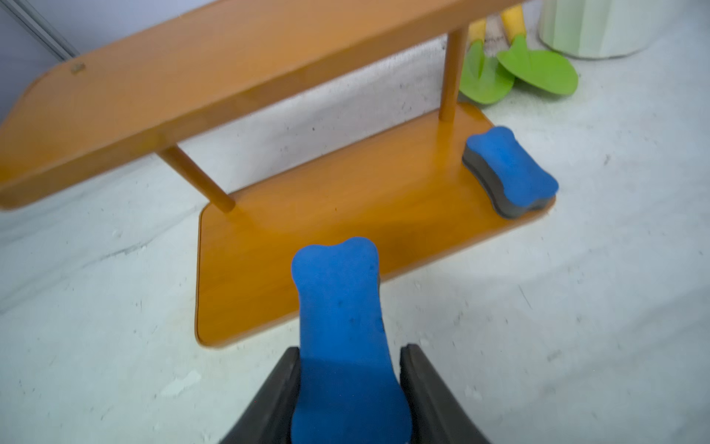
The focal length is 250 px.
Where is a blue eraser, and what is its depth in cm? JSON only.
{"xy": [521, 187], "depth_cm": 17.7}
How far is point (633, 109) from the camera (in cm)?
22.4
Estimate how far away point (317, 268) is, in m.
0.108
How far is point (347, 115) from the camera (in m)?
0.298
